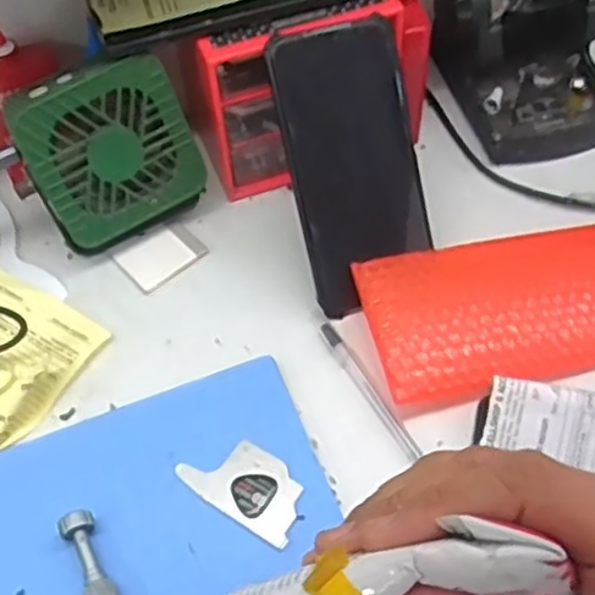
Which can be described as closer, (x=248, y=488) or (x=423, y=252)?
(x=248, y=488)

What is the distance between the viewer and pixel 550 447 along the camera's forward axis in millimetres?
421

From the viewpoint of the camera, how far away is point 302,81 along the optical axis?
18.22 inches

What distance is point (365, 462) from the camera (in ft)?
1.420

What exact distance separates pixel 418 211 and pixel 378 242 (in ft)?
0.105

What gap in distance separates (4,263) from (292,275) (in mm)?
193

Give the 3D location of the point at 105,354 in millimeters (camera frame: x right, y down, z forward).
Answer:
(-118, 35, 483)

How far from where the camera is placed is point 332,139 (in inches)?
18.53

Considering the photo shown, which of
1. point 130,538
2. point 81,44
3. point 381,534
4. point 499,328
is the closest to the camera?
point 381,534

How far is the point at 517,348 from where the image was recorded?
17.91 inches

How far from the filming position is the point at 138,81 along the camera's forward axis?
47.0 cm

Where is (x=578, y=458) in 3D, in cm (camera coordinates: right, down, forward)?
(15.0, 8.6, 42.0)

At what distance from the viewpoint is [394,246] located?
48.6 centimetres

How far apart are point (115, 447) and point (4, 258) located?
16.8cm

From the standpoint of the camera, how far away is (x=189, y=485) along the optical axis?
1.386 feet

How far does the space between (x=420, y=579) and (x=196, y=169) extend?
35.1 centimetres

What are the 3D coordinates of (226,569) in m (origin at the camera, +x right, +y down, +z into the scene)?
(-0.036, 0.138, 0.395)

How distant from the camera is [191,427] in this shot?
0.445 meters

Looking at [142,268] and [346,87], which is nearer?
[346,87]

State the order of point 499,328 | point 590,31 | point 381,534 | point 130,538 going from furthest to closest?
point 590,31 → point 499,328 → point 130,538 → point 381,534

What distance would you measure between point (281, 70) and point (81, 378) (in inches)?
8.55

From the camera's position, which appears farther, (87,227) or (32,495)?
(87,227)

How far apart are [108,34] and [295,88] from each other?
0.364ft
